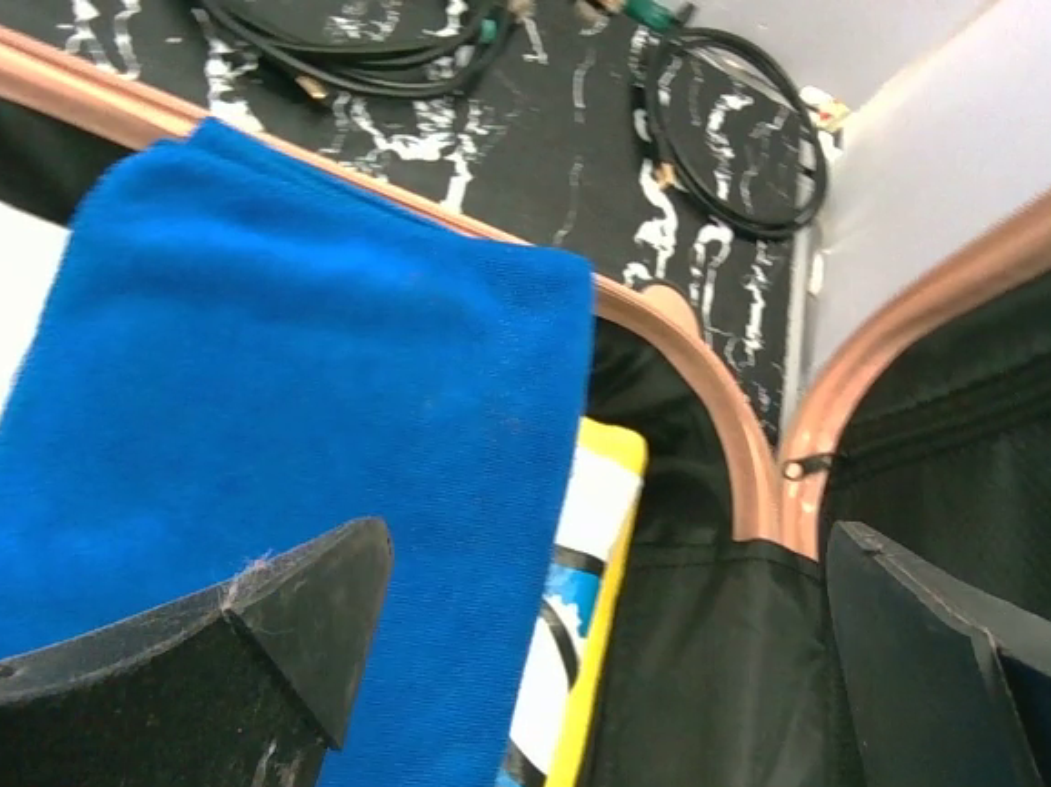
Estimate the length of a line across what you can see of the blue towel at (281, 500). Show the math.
Real size ~ 14.8 cm
Edges: (13, 393), (538, 603)
Apparent size = sqrt((538 - 13)**2 + (603 - 393)**2) = 565 px
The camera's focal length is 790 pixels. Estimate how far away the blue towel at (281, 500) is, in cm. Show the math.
Depth = focal length * real size / apparent size = 790 * 14.8 / 565 = 20.7 cm
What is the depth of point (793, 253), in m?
0.52
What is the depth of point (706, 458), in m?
0.33
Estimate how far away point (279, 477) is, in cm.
22.3
